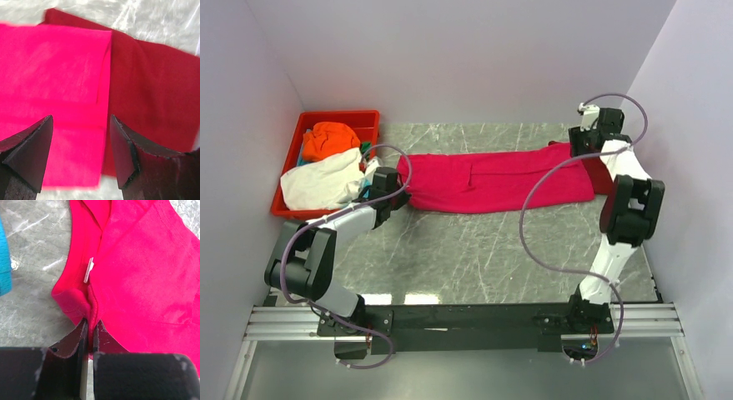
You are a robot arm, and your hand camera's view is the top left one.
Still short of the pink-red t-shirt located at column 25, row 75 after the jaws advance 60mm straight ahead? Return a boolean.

True

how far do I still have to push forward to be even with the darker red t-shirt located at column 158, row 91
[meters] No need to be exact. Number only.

0.08

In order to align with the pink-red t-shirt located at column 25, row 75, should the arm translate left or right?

left

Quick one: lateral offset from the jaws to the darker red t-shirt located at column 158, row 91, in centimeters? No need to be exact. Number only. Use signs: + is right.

11

